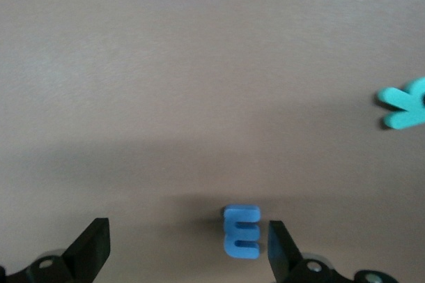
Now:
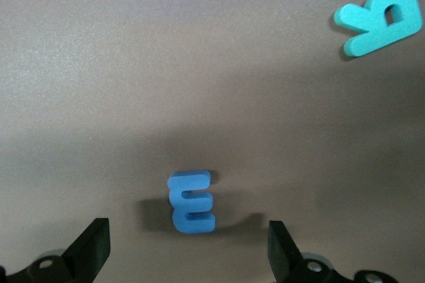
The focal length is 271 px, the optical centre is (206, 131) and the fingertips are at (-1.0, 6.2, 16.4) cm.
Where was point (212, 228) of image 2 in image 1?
[256, 256]
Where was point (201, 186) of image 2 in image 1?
[252, 219]
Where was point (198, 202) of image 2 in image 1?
[247, 232]
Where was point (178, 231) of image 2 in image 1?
[227, 254]
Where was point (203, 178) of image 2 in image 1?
[254, 213]
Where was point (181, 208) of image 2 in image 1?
[232, 235]
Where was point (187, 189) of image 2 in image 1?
[240, 221]
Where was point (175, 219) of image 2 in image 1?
[226, 244]
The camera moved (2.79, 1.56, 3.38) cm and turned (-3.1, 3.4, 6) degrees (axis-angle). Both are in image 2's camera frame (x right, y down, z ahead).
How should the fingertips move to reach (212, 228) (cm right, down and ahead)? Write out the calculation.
In image 1: (256, 256)
Lens distortion: small
Without the rotation = (256, 256) rotated by (3.1, -3.4, -6) degrees = (250, 233)
Parallax in x = 250 - 212 = 38 px
Pixels from centre = 250 - 206 = 44 px
Depth = (focal length * move right - pixels from centre * move ahead) / parallax = (271 * 2.79 - 44 * 3.38) / 38 = (756.09 - 148.72) / 38 = 607.37 / 38 = 16.0 cm
Right of the camera = (x - centre x) * depth / focal length = (212 - 206) * 16.0 / 271 = 0.4 cm
Down from the camera = (y - centre y) * depth / focal length = (228 - 131) * 16.0 / 271 = 5.7 cm
Offset = (right, down, depth) - fingertips = (0.4, 5.7, 16.0) - (-1.0, 6.2, 16.4) = (1.4, -0.5, -0.4) cm
Between the fingers? yes
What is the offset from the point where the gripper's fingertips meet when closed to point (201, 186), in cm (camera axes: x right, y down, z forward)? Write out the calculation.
In image 1: (252, 219)
Lens distortion: small
Without the rotation = (252, 219) rotated by (3.1, -3.4, -6) degrees = (243, 198)
Parallax in x = 243 - 201 = 42 px
Pixels from centre = 243 - 206 = 37 px
Depth = (focal length * move right - pixels from centre * move ahead) / parallax = (271 * 2.79 - 37 * 3.38) / 42 = (756.09 - 125.06) / 42 = 631.03 / 42 = 15.0 cm
Right of the camera = (x - centre x) * depth / focal length = (201 - 206) * 15.0 / 271 = -0.3 cm
Down from the camera = (y - centre y) * depth / focal length = (186 - 131) * 15.0 / 271 = 3.0 cm
Offset = (right, down, depth) - fingertips = (-0.3, 3.0, 15.0) - (-1.0, 6.2, 16.4) = (0.7, -3.2, -1.4) cm
Between the fingers? no
